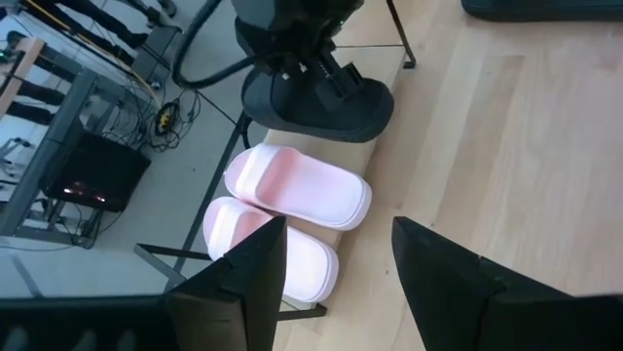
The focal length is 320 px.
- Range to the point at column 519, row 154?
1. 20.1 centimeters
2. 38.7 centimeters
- 2.
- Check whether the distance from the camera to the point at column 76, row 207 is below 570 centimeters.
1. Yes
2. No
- 1.
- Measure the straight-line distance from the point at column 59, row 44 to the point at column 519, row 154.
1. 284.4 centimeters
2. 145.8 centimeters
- 1.
